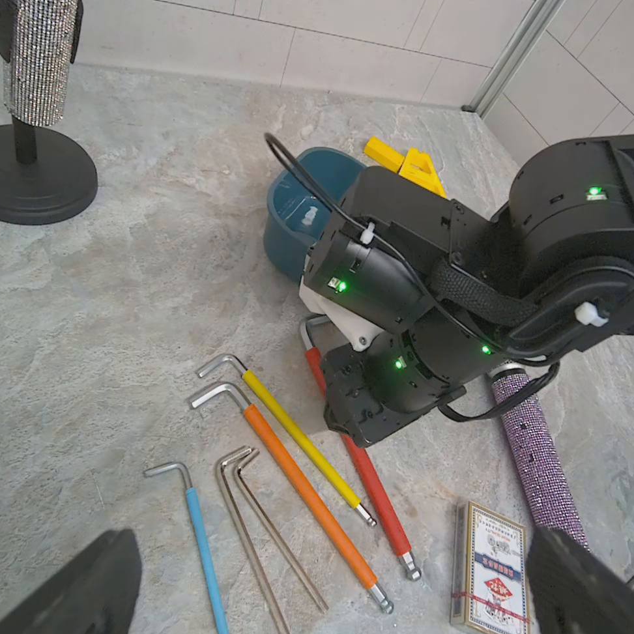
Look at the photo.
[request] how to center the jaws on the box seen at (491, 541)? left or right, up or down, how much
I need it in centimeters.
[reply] 12.6 cm right, 24.8 cm down
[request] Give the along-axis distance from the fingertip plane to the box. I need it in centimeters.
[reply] 17.3 cm
